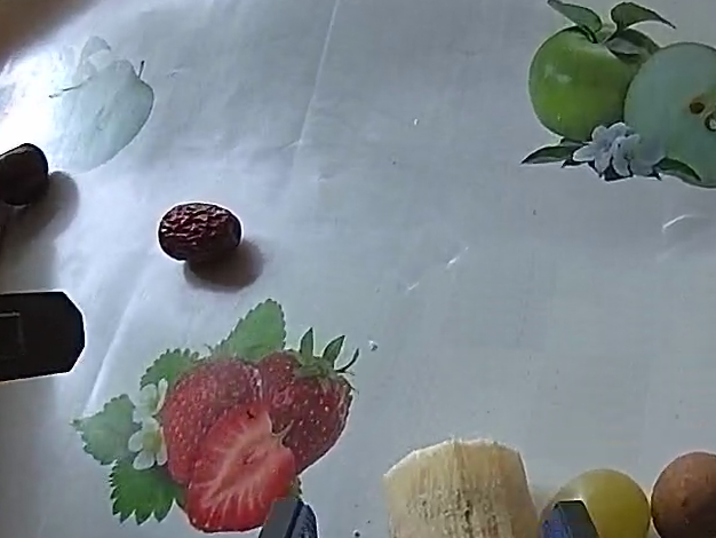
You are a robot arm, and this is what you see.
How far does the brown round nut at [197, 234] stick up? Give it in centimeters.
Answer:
approx. 1.9 cm
